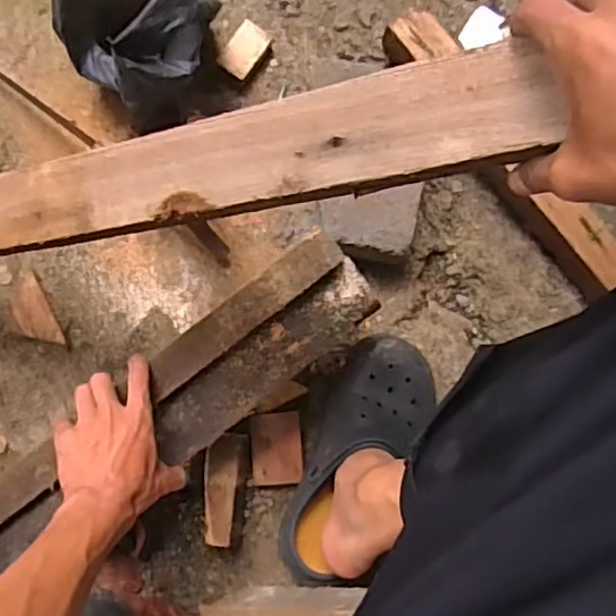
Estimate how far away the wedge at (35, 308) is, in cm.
73.4
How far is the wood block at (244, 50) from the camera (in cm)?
76.6
